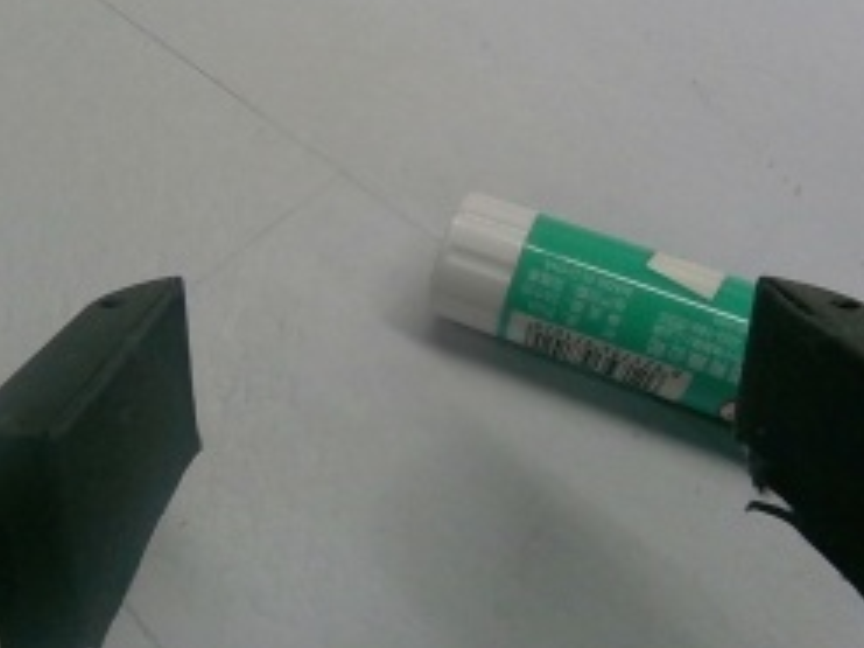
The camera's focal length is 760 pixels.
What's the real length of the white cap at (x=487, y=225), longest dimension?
It measures roughly 2.5 cm.
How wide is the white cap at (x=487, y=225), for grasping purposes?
It measures about 1.4 cm.
